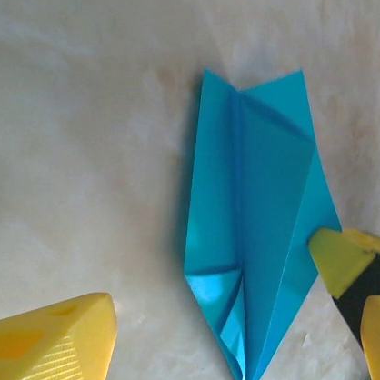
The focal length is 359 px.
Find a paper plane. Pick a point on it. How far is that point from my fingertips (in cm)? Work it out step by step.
Where the fingertips would meet: at (239, 312), depth: about 9.4 cm
Paper plane: at (256, 225), depth: about 18.5 cm
Ahead = object depth - fingertip depth = 18.5 - 9.4 = 9.1 cm
Right of the fingertips: about 1.0 cm
Down from the fingertips: about -1.2 cm
Straight-line distance = sqrt(ahead^2 + right^2 + down^2) = sqrt(9.1^2 + 1.0^2 + (-1.2)^2) = 9.2 cm
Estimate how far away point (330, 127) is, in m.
0.279
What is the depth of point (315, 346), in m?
0.317
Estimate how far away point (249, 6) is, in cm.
19.1
